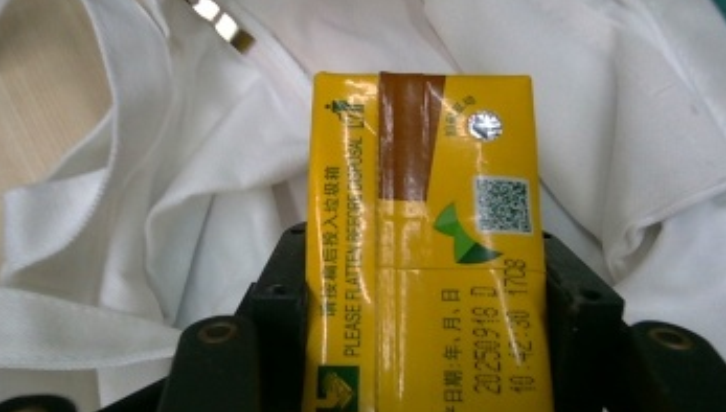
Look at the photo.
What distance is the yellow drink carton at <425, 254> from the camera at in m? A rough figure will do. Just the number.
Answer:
0.08
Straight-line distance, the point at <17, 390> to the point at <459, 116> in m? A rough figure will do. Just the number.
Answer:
0.15
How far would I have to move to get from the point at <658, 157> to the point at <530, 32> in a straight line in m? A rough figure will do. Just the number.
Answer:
0.07
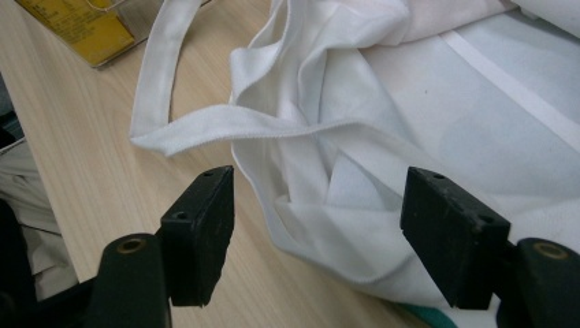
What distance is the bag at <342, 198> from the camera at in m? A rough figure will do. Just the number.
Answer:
0.15
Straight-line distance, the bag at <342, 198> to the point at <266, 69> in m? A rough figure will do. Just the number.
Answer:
0.08
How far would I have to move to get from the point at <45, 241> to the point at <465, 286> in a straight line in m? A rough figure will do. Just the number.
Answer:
0.36
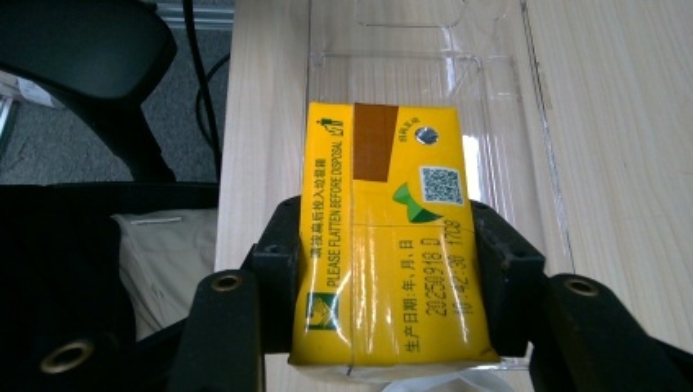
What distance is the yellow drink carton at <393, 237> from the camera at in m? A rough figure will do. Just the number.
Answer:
0.07
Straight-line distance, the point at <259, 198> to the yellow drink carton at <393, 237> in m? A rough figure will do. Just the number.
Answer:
0.23
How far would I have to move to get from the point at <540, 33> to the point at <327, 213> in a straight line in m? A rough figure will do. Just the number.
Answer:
0.38
